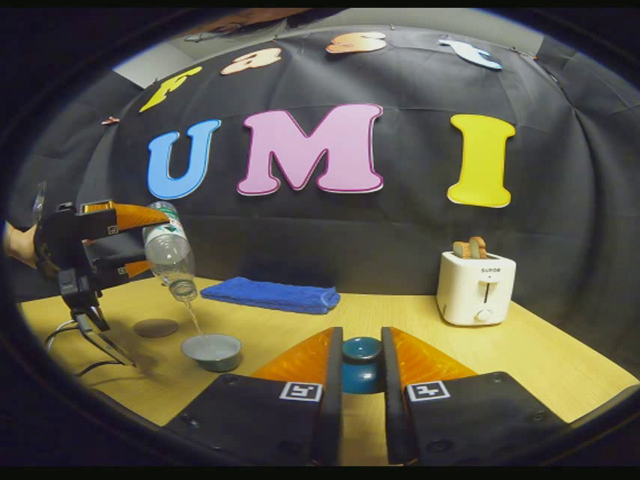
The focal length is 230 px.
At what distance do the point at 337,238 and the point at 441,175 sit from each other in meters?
0.31

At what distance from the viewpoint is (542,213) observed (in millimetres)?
379

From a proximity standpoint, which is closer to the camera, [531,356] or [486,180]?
[531,356]

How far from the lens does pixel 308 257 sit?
23.05 inches

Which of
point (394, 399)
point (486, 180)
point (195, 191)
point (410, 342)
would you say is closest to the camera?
point (394, 399)

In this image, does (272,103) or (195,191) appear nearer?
(272,103)

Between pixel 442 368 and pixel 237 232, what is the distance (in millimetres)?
622

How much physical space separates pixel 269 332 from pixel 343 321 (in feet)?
0.49

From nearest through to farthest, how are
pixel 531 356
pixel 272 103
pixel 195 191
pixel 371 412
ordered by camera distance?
pixel 371 412 → pixel 531 356 → pixel 272 103 → pixel 195 191

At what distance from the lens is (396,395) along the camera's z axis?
0.06 m

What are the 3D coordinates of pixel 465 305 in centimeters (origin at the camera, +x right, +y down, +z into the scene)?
(25.1, 12.9, 31.9)

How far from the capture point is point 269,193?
56.1 centimetres

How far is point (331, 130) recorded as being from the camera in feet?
1.60

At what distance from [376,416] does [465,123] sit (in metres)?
0.66

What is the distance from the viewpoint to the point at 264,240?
60.2 centimetres

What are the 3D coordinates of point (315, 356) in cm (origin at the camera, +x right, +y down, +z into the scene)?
(-0.5, 6.5, 10.0)

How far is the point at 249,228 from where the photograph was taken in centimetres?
60.3

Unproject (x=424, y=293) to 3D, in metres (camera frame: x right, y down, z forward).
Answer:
(0.272, 0.159, 0.540)

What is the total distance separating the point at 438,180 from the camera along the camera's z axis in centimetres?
46.0

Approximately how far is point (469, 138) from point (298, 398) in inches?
24.14

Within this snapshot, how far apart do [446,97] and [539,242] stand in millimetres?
529

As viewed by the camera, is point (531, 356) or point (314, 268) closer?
point (531, 356)

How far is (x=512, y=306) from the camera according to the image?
37.5 cm
